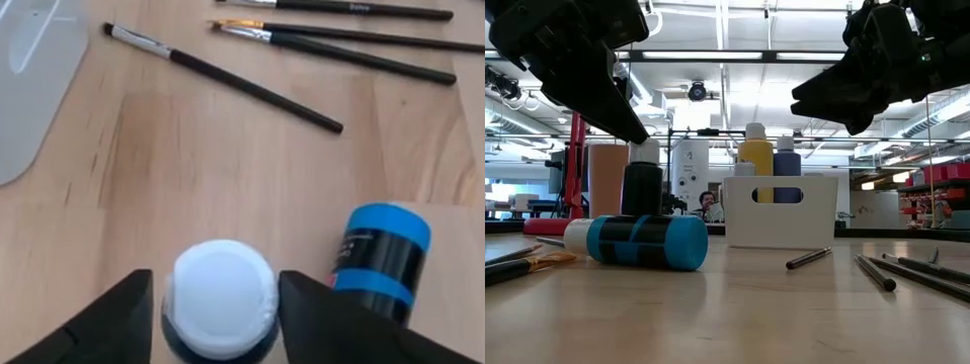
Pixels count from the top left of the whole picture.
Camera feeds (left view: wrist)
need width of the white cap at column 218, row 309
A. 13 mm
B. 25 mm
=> B
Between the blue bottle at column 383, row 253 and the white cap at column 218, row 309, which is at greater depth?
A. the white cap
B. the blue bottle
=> B
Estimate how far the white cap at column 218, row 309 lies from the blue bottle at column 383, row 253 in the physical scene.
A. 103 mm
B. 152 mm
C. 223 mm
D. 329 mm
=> A
